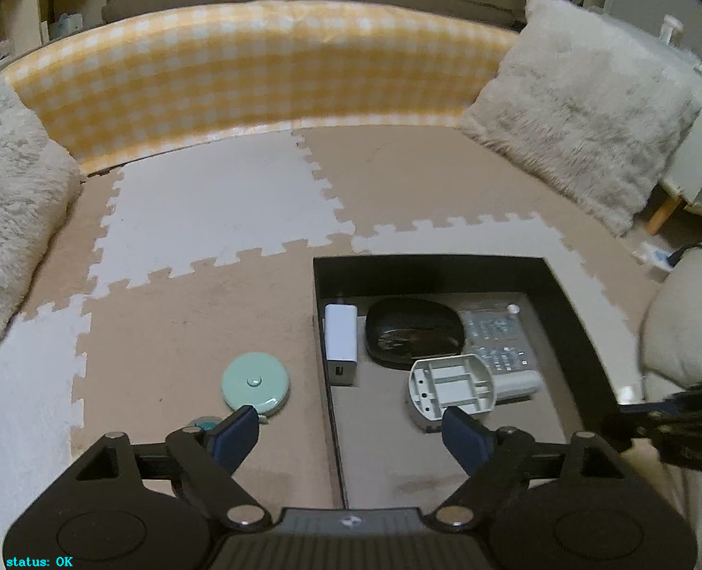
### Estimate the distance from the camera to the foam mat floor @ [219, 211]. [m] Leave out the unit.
0.386

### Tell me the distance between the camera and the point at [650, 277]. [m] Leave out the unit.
0.408

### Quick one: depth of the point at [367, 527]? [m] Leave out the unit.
0.053

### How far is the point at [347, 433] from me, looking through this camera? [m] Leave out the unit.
0.227

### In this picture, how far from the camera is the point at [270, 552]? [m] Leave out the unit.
0.045

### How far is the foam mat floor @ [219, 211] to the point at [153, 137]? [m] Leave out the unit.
0.244

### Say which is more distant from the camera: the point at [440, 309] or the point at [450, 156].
point at [450, 156]

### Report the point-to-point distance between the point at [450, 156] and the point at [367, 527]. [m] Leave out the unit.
0.568

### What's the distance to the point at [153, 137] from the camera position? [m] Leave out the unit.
0.471

